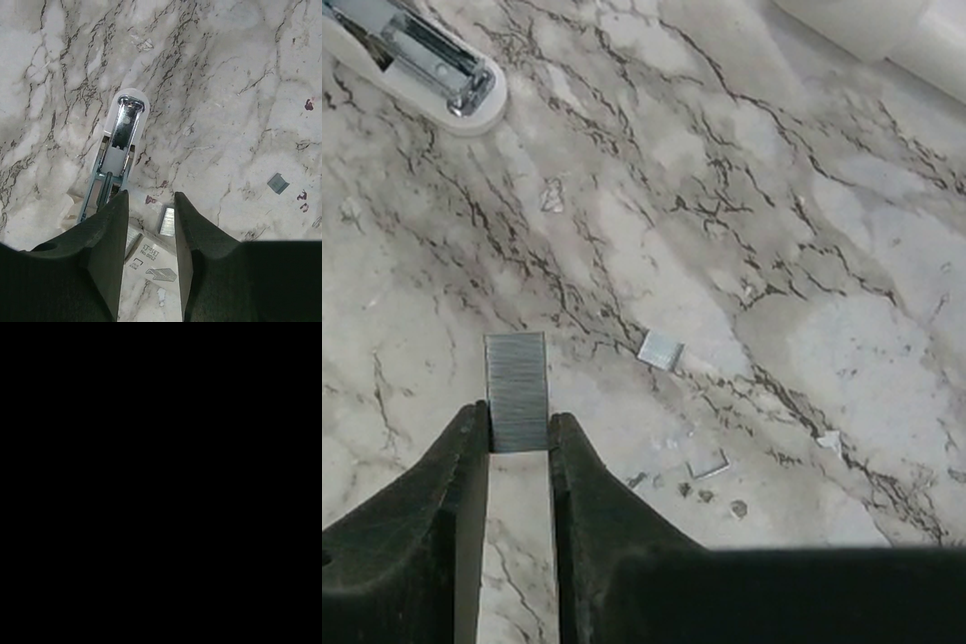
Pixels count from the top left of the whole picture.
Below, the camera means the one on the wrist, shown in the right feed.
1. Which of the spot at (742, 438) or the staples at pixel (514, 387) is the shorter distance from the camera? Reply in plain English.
Of the staples at pixel (514, 387) and the spot at (742, 438), the one nearer the lens is the staples at pixel (514, 387).
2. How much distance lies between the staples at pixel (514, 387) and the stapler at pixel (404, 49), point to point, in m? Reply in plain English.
distance from the staples at pixel (514, 387) to the stapler at pixel (404, 49) is roughly 0.136m
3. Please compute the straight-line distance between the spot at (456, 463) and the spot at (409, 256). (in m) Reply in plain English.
The spot at (456, 463) and the spot at (409, 256) sit about 0.142m from each other.
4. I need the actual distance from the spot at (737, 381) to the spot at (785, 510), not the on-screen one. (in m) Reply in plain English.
Measured in 3D, the distance from the spot at (737, 381) to the spot at (785, 510) is 0.046m.
